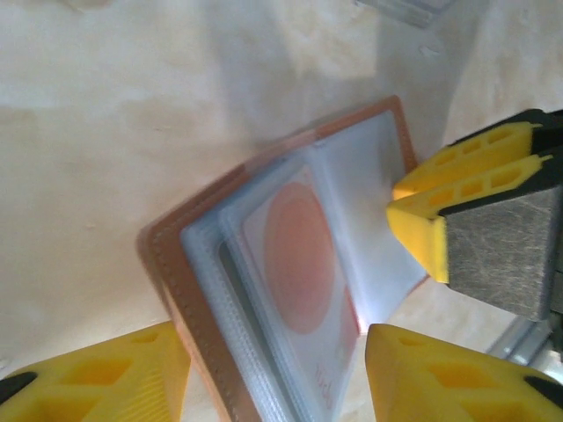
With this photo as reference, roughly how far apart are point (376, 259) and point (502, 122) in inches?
3.34

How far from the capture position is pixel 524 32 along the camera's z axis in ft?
0.781

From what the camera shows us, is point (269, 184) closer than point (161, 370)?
No

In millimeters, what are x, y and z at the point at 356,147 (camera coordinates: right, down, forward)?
(37, -30, 157)

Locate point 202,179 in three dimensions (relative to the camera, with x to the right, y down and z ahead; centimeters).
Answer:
(-2.7, -1.3, 13.0)

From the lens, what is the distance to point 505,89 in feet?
0.763

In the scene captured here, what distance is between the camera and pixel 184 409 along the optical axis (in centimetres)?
13.4

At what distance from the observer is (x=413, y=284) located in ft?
0.622

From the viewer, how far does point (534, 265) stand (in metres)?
0.116

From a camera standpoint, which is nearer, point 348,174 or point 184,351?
point 184,351

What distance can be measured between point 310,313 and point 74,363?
0.082 meters

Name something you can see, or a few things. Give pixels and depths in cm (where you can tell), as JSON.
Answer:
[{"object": "credit card", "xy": [299, 255], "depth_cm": 12.9}, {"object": "worktop", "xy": [106, 105], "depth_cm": 11.1}, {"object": "card holder", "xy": [164, 257]}]

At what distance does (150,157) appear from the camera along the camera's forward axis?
0.392 ft

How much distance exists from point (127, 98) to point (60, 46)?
2.3cm

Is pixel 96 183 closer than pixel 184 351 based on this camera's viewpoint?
No

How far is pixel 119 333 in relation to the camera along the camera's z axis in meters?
0.119

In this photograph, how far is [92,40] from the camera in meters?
0.107

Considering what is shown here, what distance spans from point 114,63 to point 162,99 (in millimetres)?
18
